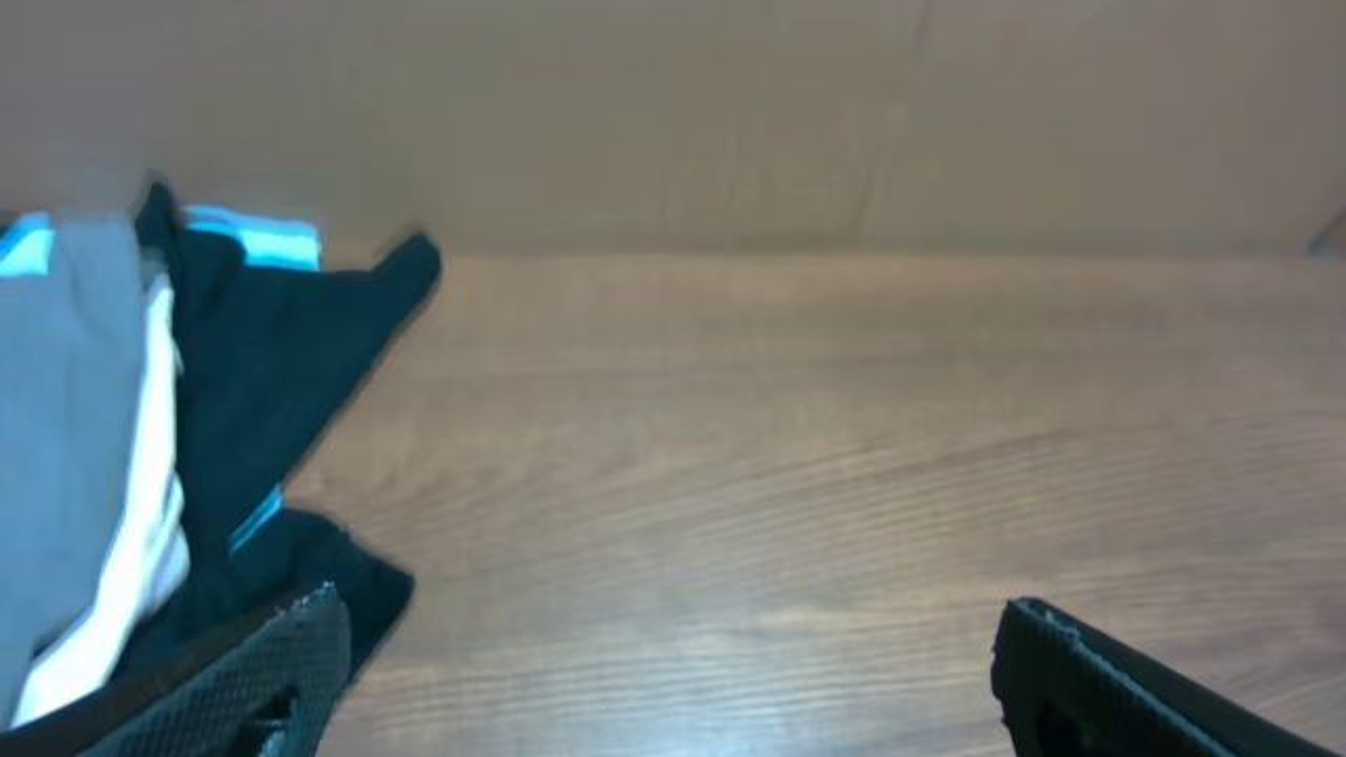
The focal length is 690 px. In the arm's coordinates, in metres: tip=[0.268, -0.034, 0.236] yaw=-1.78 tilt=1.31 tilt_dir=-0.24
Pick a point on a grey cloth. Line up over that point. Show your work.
Grey cloth: at (72, 312)
Spot straight below the gripper: below the picture
Error right in the picture ≈ -0.311 m
Error up in the picture ≈ 0.252 m
Picture right, in the arm's axes = (cos(yaw), sin(yaw)) = (cos(-1.78), sin(-1.78)) = (-0.208, -0.978)
Picture up, in the arm's axes = (-sin(yaw), cos(yaw)) = (0.978, -0.208)
Move = error right × picture right + error up × picture up = -0.311 × (-0.208, -0.978) + 0.252 × (0.978, -0.208) = (0.311, 0.252) m
Goal = tip + move = (0.268, -0.034) + (0.311, 0.252) = (0.579, 0.218) m
Distance to move = √(0.311² + 0.252²) = 0.400 m
Lined up already (within 0.02 m)? 0.400 ≥ 0.02, so no
